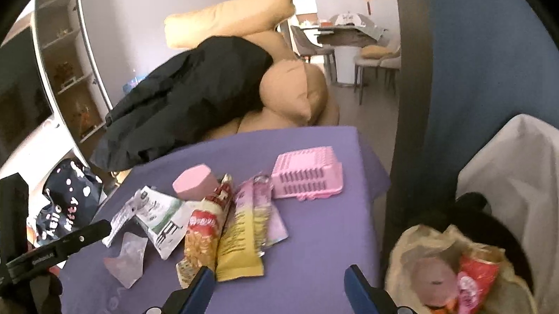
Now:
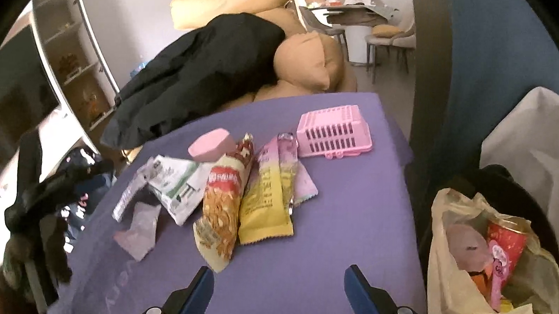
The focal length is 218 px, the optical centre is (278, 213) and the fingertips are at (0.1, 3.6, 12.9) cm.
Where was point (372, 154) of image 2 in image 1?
[342, 196]
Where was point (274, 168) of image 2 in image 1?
[248, 213]
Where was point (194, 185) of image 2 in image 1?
[178, 222]
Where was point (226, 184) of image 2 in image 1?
[205, 228]
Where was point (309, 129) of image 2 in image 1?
[283, 173]
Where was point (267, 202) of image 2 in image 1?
[240, 246]
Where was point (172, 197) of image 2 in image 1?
[157, 233]
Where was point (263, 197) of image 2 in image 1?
[237, 241]
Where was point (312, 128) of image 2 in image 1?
[286, 172]
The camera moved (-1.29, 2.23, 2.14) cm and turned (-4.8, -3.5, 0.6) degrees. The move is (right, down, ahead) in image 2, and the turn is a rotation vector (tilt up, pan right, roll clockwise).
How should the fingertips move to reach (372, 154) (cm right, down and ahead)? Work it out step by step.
Same point in image 1: (342, 196)
Lens distortion: too large to triangulate
Depth by eye ≈ 21.0 cm
Right of the camera ≈ 9.9 cm
Down from the camera ≈ -6.3 cm
Offset = (right, down, depth) − fingertips = (9.9, -6.3, 21.0) − (0.1, 3.6, 12.9) = (9.8, -9.9, 8.1) cm
If I closed now, would that point be between the fingertips? no
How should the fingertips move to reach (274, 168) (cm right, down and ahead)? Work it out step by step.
Same point in image 1: (248, 213)
Lens distortion: small
With the camera's turn undone = (248, 213) rotated by (4.8, 3.5, -0.6) degrees = (261, 195)
Parallax in y = 195 − 168 = 27 px
Pixels from centre = 195 − 213 = -18 px
Depth = (focal length × move down − pixels from centre × move ahead) ÷ parallax = (218 × 2.23 − (-18) × 2.14) ÷ 27 = (486.14 − (-38.52)) ÷ 27 = 524.66 ÷ 27 = 19.4 cm
Right of the camera = (x − centre x) × depth ÷ focal length = (274 − 278) × 19.4 ÷ 218 = -0.4 cm
Down from the camera = (y − centre y) × depth ÷ focal length = (168 − 213) × 19.4 ÷ 218 = -4.0 cm
Offset = (right, down, depth) − fingertips = (-0.4, -4.0, 19.4) − (0.1, 3.6, 12.9) = (-0.5, -7.6, 6.5) cm
If I closed now, would that point be between the fingertips? no
